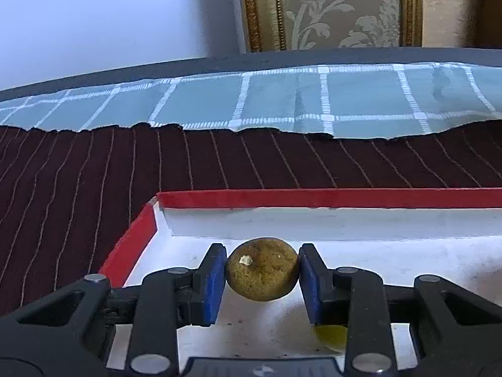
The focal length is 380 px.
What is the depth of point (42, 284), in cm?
20.7
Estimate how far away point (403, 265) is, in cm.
19.5
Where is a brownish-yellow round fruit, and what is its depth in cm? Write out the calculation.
Pixel: (262, 274)
Opposite edges: (262, 237), (262, 302)
Size in pixels = 302 - 237 = 65 px
Real size ≈ 2.5 cm
Distance from the camera = focal length · real size / size in pixels = 380 · 2.5 / 65 = 14.6 cm
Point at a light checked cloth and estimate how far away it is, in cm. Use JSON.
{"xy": [316, 102], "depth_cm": 38.3}
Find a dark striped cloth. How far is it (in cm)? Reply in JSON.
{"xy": [13, 210], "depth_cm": 27.2}
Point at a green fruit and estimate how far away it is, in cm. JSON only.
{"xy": [331, 335], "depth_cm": 15.1}
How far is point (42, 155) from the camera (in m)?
0.345
